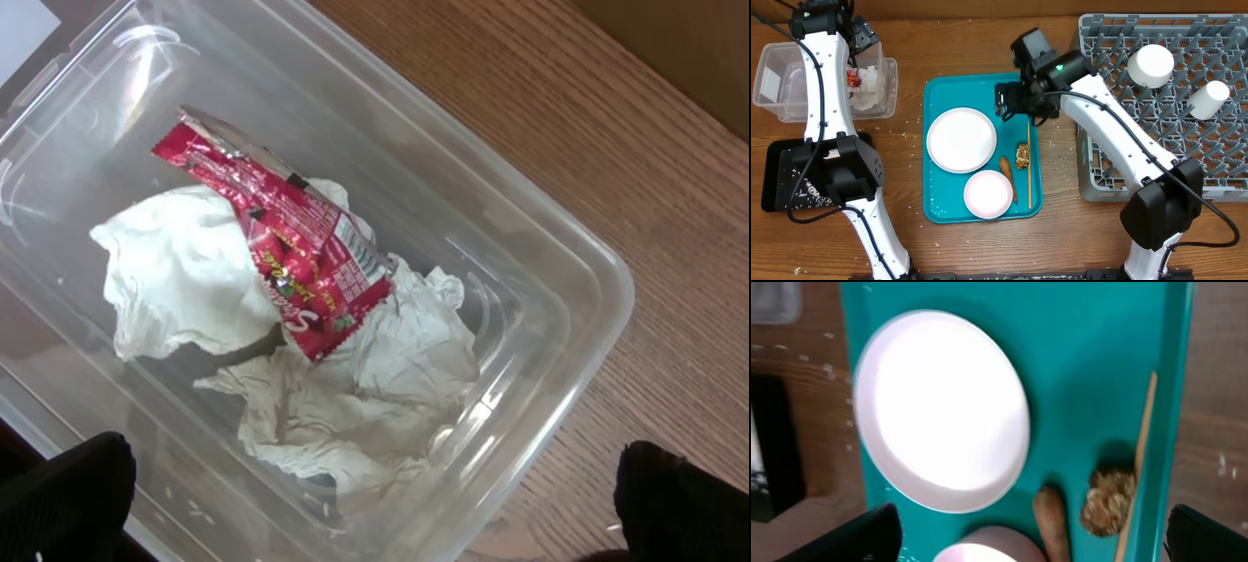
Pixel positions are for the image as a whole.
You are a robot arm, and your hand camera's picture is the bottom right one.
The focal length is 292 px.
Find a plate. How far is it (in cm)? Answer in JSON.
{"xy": [941, 410], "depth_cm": 28.3}
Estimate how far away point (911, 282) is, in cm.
26.9
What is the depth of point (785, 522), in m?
0.42
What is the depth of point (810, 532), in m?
0.40
